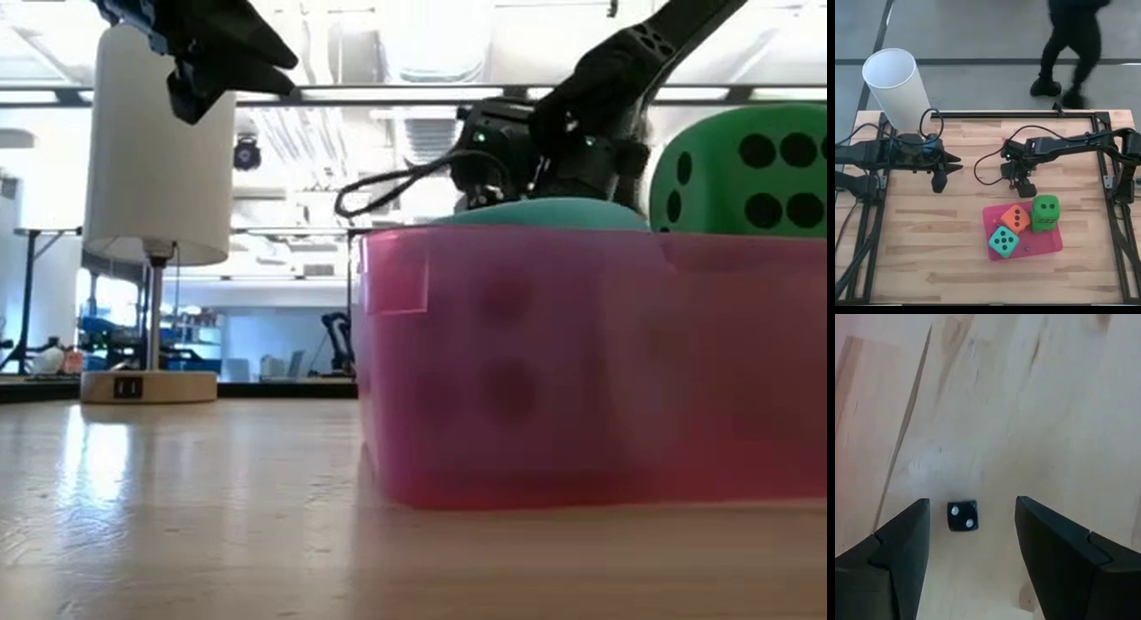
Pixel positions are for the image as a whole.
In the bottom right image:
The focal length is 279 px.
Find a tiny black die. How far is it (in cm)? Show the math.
Pixel: (962, 516)
Opposite edges: (948, 517), (978, 515)
Apparent span = √((978 − 948)² + (517 − 515)²) = 30 px
Actual span ≈ 1.3 cm
Distance from the camera = focal length × actual span ÷ apparent span = 279 × 1.3 ÷ 30 = 12.1 cm
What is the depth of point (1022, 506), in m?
0.096
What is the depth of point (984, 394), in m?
0.141
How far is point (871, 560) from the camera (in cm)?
6.1
